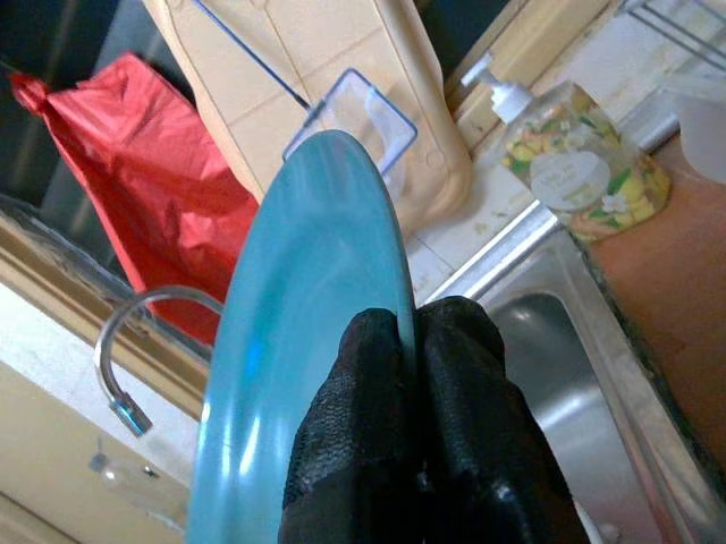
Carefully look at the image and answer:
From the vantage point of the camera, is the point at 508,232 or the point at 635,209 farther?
the point at 508,232

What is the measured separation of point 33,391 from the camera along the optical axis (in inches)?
36.85

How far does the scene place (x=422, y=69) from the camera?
0.481 m

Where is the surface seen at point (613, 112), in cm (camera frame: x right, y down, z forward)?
(24.5, -15.1, 44.5)

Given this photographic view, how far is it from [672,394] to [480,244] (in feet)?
1.070

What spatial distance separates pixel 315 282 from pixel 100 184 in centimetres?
62.1

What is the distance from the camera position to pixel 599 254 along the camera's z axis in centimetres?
38.7

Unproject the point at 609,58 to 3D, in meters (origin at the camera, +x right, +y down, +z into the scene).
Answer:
(0.235, -0.199, 0.433)

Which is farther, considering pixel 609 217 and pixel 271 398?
pixel 609 217

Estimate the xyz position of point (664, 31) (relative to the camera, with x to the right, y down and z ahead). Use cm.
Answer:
(27.4, -21.5, 41.4)

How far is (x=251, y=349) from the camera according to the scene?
0.242m

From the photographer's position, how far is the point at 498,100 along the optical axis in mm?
372

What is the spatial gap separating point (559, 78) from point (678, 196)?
0.175 m

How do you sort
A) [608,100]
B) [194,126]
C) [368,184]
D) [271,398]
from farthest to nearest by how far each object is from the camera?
[194,126] → [608,100] → [271,398] → [368,184]

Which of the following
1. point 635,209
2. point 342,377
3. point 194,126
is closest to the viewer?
point 342,377

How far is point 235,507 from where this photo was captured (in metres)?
0.230

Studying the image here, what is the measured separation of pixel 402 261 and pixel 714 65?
433mm

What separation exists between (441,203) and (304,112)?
187mm

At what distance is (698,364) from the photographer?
0.241 meters

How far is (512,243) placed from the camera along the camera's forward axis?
51.4cm

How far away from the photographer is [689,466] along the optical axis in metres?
0.209

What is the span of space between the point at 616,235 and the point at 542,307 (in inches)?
3.59

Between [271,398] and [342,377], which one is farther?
[271,398]
